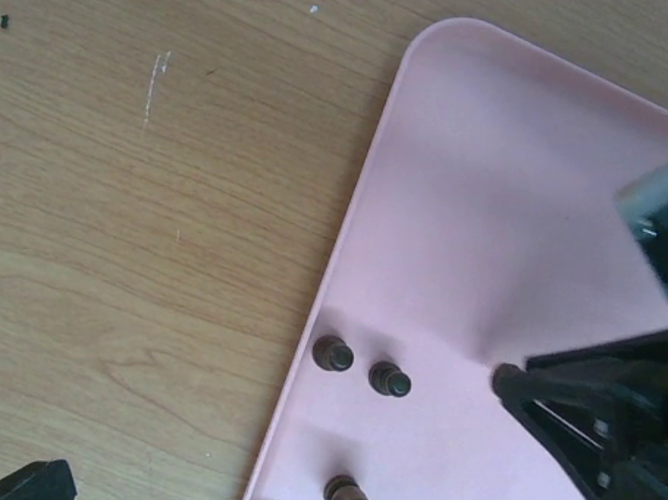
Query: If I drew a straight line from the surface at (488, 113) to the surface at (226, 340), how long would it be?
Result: 0.167 m
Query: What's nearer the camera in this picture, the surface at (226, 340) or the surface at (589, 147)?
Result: the surface at (226, 340)
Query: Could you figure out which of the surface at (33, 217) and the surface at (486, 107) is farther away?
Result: the surface at (486, 107)
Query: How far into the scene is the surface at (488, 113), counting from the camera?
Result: 0.287 m
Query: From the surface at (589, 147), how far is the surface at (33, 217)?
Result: 0.267 m
